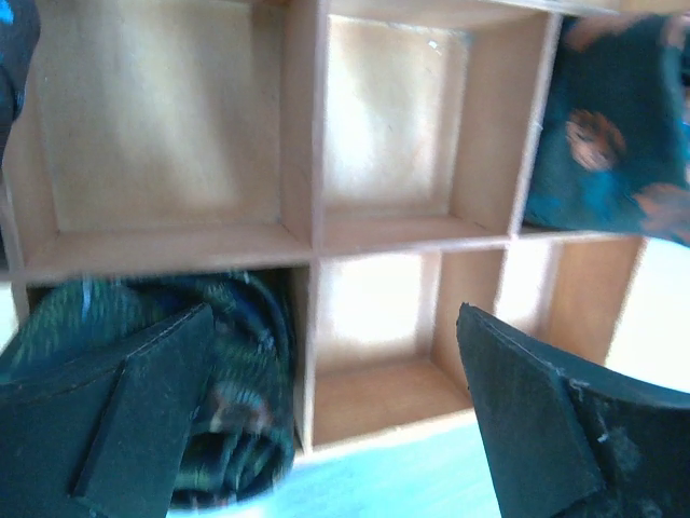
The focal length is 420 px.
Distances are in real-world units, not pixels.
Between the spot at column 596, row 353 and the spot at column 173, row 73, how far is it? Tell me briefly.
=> Roughly 24.1 cm in a straight line.
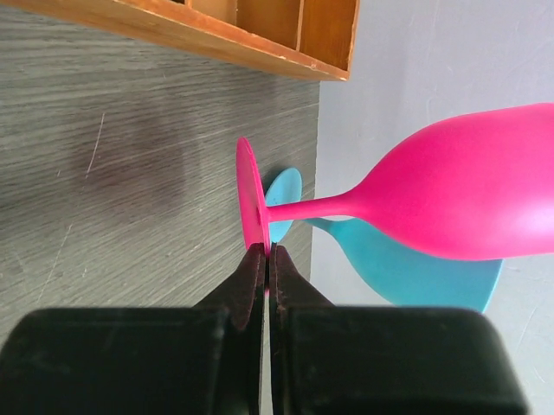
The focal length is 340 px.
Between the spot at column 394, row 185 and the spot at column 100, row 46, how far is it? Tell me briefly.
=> Roughly 14.3 cm in a straight line.
